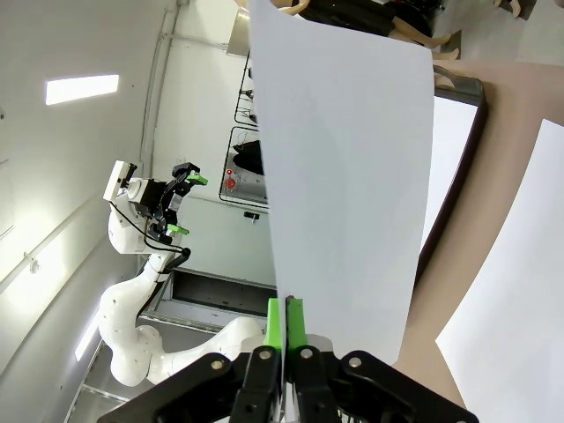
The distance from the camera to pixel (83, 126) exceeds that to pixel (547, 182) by 215 cm.
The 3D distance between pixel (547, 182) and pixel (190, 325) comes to 438 cm.
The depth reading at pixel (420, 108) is 14 cm.
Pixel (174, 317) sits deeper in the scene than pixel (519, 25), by 316 cm.
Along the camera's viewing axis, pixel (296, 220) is 14 cm out.
